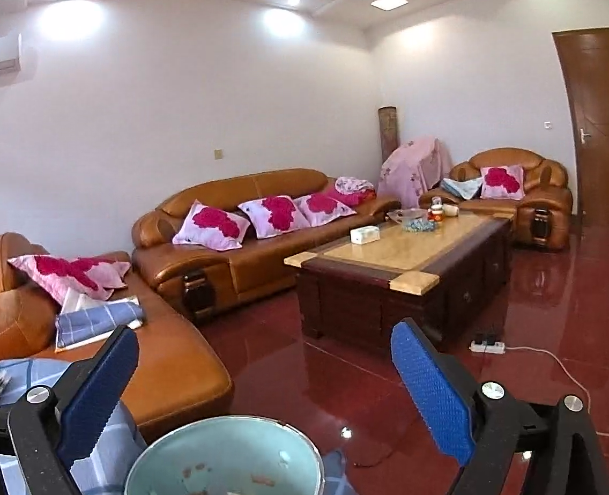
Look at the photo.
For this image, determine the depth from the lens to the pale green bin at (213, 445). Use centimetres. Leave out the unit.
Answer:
37.7
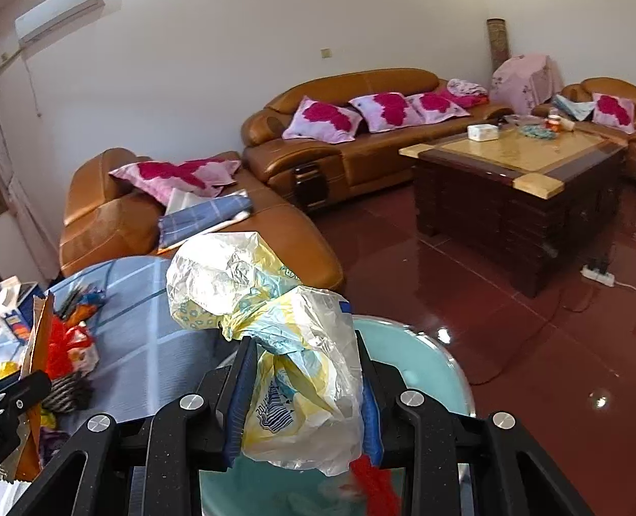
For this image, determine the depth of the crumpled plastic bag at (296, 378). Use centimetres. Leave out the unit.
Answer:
10.1
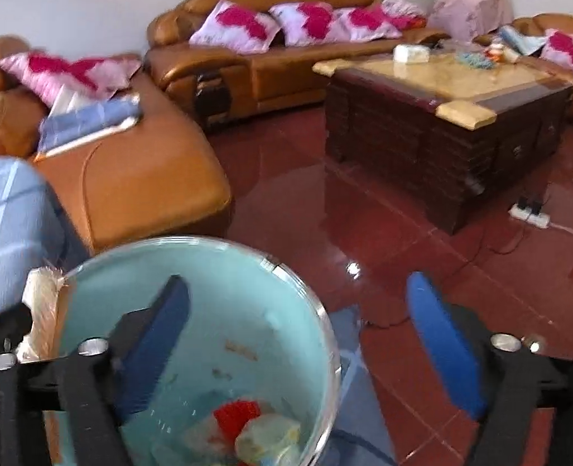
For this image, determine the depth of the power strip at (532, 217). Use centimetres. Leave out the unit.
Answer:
109.0
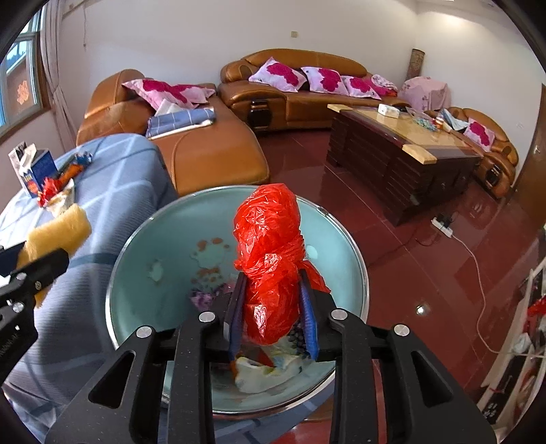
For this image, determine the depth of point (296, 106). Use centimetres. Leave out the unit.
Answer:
163.4
